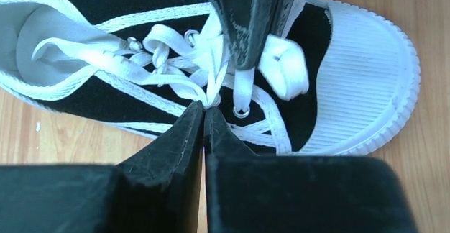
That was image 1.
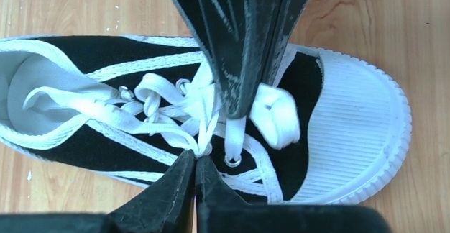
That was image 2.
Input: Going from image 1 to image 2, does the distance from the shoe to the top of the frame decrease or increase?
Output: Increase
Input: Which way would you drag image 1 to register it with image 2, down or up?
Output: Down
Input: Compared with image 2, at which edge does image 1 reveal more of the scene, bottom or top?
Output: Bottom
